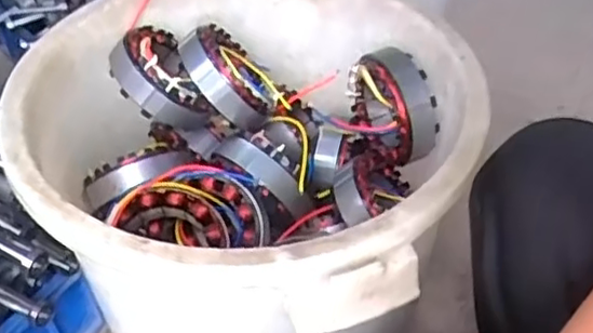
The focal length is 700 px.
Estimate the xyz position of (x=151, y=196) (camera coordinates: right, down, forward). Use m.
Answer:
(-0.131, 0.027, 0.638)

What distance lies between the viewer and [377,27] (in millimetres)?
725

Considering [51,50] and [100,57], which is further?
[100,57]

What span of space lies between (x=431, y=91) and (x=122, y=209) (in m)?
0.31

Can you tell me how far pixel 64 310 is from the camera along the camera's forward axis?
904 mm

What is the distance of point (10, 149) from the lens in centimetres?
55.6

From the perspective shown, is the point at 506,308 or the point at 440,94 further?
the point at 440,94

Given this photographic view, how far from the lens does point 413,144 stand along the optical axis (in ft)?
2.21

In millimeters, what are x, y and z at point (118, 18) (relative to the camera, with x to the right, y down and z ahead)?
(-181, -150, 720)

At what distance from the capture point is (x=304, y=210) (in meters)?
0.67

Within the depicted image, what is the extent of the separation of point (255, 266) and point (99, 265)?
0.14m

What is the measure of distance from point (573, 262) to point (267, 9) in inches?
16.38

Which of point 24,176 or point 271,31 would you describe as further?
point 271,31

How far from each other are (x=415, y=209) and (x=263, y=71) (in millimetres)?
315

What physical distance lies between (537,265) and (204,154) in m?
0.36

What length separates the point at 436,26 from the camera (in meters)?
0.66

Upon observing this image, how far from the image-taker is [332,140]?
0.75 m

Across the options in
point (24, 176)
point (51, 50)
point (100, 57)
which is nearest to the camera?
point (24, 176)

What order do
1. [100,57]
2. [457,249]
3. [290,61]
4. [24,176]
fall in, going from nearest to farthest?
[24,176], [100,57], [290,61], [457,249]

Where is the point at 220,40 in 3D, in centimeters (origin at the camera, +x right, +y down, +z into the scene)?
(-7.8, -13.0, 73.2)

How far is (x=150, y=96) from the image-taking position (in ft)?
2.20

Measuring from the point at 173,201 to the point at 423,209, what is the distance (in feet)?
0.83

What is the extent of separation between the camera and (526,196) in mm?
535
